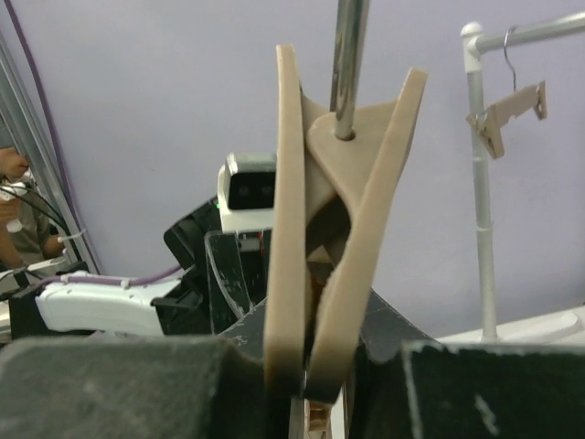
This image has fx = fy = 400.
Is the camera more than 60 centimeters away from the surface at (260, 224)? nope
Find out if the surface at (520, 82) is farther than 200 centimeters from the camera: nope
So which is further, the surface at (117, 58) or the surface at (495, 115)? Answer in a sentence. I'd go with the surface at (117, 58).
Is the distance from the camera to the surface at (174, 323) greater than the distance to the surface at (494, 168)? nope
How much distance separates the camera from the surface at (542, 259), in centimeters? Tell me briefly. 79 centimeters, roughly.
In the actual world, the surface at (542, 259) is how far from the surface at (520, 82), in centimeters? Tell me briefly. About 37 centimeters.
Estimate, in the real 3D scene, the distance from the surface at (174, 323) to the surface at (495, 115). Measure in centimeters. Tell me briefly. Best guess: 41 centimeters.
